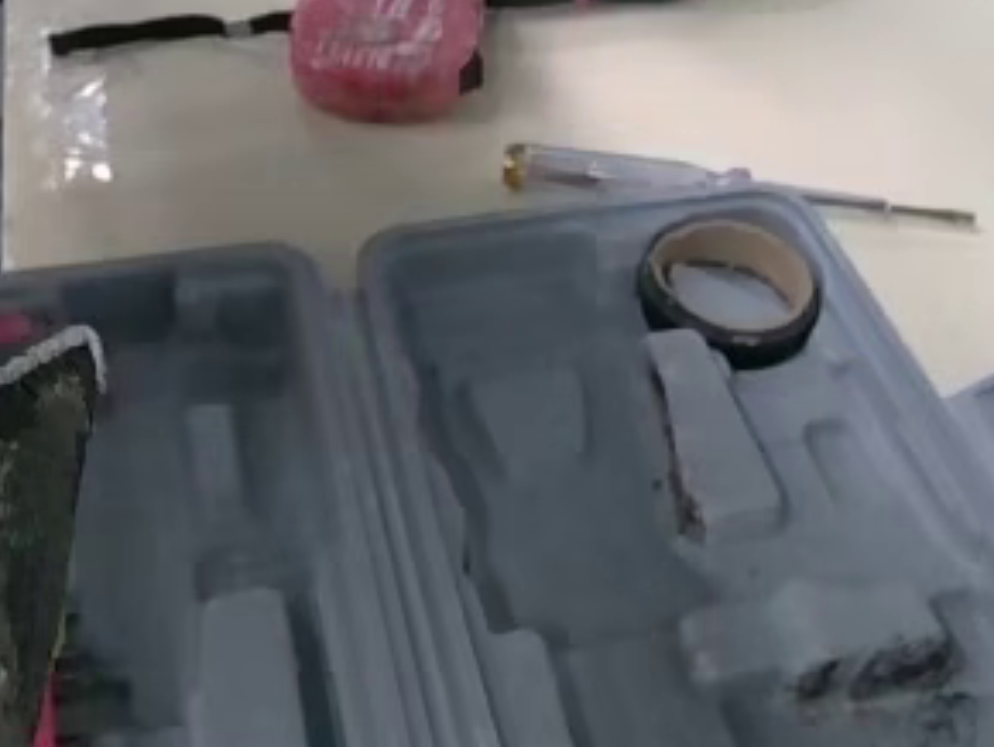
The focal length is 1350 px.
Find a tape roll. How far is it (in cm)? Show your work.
Position in the image: (724, 245)
Endpoints: (648, 246), (811, 327)
Size in pixels = sqrt((811 - 648)**2 + (327 - 246)**2) = 182 px
Actual size ~ 4.4 cm
Distance = focal length * actual size / size in pixels = 1350 * 4.4 / 182 = 32.6 cm
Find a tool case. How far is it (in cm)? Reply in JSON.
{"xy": [604, 680], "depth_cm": 25.0}
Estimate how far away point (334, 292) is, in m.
0.32
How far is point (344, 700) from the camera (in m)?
0.24
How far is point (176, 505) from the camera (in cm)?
28.1
